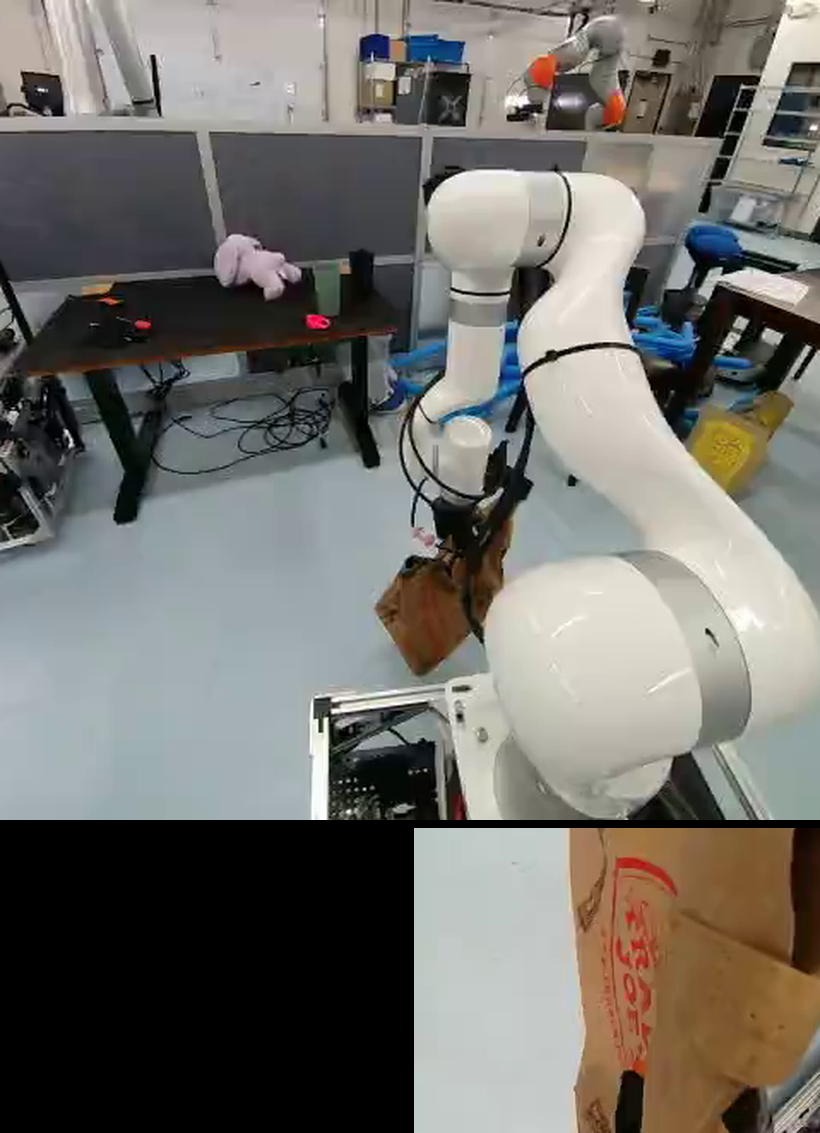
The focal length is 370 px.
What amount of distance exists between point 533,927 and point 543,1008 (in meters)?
0.128

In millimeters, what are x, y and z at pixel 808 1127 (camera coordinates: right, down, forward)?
(287, 222, 509)

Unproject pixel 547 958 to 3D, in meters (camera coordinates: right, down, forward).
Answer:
(-0.102, -0.032, 0.590)

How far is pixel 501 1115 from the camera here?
68.6cm

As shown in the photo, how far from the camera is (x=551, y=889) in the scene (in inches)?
22.04

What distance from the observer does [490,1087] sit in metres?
0.672

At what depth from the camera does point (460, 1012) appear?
0.638 meters

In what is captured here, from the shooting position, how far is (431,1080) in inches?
26.95

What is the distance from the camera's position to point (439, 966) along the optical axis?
62.1 cm

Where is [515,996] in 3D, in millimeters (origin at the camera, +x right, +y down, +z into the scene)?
(-156, 26, 616)

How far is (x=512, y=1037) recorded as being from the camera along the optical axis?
0.638 m

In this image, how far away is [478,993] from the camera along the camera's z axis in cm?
62.4

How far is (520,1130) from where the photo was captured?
68.9 cm
